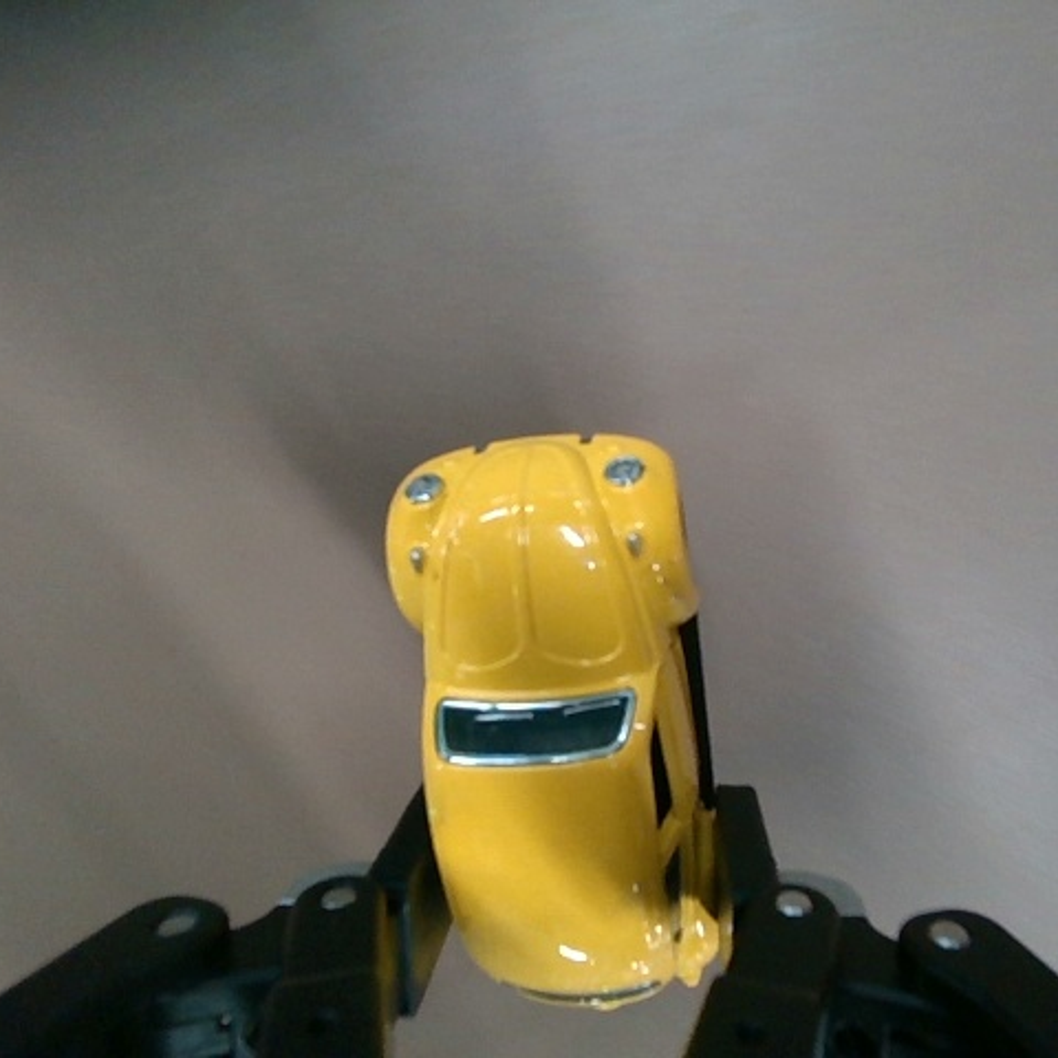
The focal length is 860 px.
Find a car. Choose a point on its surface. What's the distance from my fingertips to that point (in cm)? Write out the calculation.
Where the fingertips would meet: pixel (588, 861), depth ≈ 16.4 cm
Car: pixel (547, 706), depth ≈ 12.3 cm
Forward = object depth - fingertip depth = 12.3 - 16.4 = -4.1 cm
Right of the fingertips ≈ -0.3 cm
Down from the fingertips ≈ -3.8 cm
Total distance = √(forward² + right² + down²) = √((-4.1)² + (-0.3)² + (-3.8)²) = 5.6 cm
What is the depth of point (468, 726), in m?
0.124
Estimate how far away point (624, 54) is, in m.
0.174
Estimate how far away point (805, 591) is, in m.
0.210
